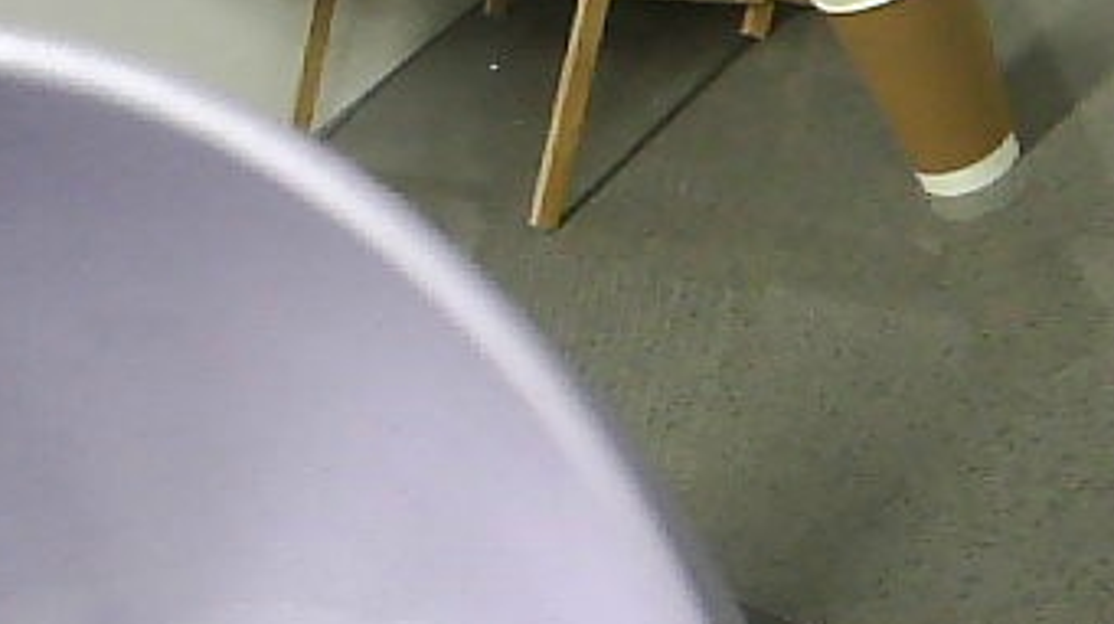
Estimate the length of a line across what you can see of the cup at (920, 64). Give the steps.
Physical size ≈ 7.1 cm
Edge pixels: (874, 92), (989, 24)
Size in pixels = √((989 - 874)² + (92 - 24)²) = 134 px
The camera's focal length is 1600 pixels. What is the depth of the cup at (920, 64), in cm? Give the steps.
Depth = focal length · physical size / size in pixels = 1600 · 7.1 / 134 = 84.8 cm
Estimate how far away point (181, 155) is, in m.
0.134
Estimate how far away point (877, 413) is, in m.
0.789
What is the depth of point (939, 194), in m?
0.916
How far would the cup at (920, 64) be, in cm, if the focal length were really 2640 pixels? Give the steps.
Depth = focal length · physical size / size in pixels = 2640 · 7.1 / 134 = 139.9 cm
